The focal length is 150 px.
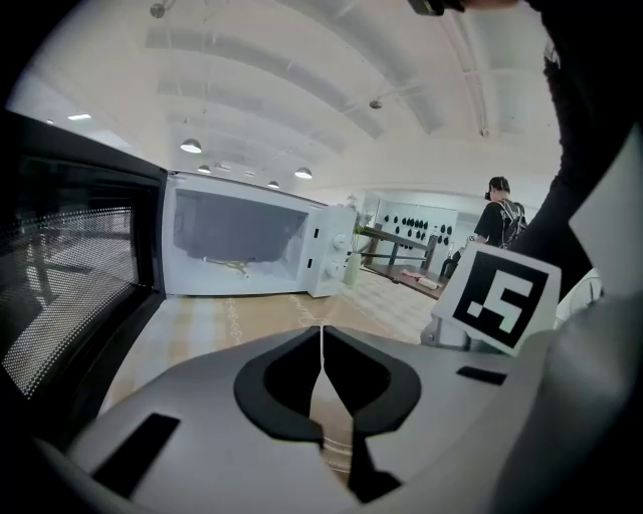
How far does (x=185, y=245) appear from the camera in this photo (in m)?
0.35

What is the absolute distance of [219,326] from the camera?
229 millimetres

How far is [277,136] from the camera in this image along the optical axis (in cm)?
383.5

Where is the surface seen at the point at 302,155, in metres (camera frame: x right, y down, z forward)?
(-0.603, -3.495, 4.756)

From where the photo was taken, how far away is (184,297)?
263 mm

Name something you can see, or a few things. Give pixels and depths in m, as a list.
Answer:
- white microwave [251, 247]: 0.481 m

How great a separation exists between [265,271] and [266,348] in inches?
14.65

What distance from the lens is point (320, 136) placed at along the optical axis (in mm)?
3750

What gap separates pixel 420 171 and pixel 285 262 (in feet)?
12.23

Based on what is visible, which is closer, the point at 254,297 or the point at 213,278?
the point at 213,278

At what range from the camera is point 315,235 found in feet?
1.25

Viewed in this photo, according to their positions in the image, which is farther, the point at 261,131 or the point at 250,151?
the point at 250,151

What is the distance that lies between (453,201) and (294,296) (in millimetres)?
4917

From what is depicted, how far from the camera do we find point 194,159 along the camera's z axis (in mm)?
3976

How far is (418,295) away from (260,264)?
0.69 m

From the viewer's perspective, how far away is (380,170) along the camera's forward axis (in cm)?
349.1

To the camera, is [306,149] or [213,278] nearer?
[213,278]

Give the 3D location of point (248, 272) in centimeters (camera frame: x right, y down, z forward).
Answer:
(-19.3, 4.8, 38.7)
